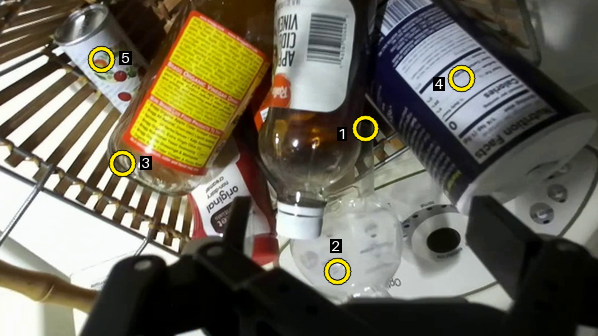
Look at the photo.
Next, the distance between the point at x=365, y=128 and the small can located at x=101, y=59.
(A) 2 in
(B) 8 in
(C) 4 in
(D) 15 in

(B) 8 in

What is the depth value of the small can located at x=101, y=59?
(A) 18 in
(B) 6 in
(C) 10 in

(C) 10 in

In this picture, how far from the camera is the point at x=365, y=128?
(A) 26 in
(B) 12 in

(B) 12 in

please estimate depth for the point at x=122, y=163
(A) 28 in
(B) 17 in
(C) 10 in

(C) 10 in

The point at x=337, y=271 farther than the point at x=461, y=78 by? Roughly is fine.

2 in

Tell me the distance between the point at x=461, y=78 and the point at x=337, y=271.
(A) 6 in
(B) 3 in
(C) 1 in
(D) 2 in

(A) 6 in

